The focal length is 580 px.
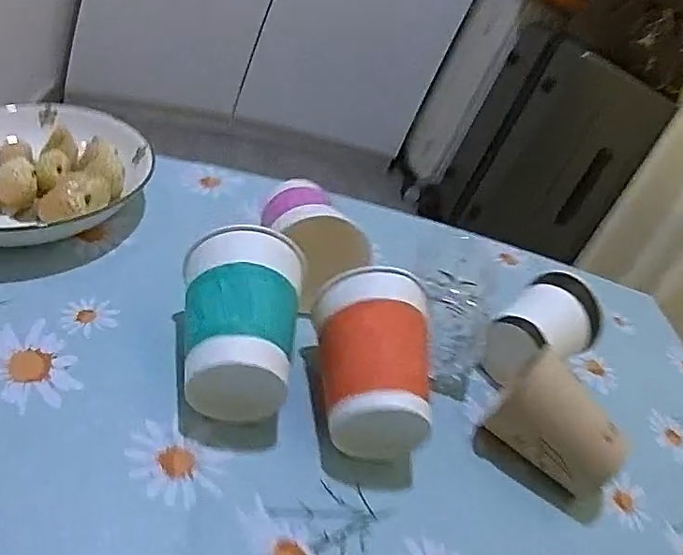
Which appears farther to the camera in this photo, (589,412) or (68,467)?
(589,412)

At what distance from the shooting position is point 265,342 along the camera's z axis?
0.934 ft

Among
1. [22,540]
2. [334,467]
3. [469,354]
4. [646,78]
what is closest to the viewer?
[22,540]

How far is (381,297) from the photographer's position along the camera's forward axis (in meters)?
0.326

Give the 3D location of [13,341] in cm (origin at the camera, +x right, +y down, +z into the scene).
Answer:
(-19.0, 2.6, 29.7)

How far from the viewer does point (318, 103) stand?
162.9cm

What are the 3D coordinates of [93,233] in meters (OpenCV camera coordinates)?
(-0.181, -0.040, 0.400)

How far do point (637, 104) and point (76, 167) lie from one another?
1.154 meters

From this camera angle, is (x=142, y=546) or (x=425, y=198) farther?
(x=425, y=198)

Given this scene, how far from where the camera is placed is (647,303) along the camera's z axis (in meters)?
0.662

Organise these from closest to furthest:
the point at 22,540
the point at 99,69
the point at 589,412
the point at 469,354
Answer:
the point at 22,540 → the point at 589,412 → the point at 469,354 → the point at 99,69

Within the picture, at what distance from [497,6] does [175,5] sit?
0.833 meters

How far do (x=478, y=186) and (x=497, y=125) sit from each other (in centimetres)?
15.9

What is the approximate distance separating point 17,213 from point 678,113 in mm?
1301

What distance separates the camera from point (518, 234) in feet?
4.391

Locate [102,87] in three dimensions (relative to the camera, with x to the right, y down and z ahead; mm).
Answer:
(-673, -574, 1502)

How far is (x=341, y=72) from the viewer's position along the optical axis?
1.577m

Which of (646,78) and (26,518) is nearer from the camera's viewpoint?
(26,518)

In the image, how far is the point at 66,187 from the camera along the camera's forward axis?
371 millimetres

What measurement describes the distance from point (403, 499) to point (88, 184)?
29.7 centimetres

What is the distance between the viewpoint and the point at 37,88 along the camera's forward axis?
1.306 meters

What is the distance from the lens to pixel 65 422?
0.879ft

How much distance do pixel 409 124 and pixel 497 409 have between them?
1466mm
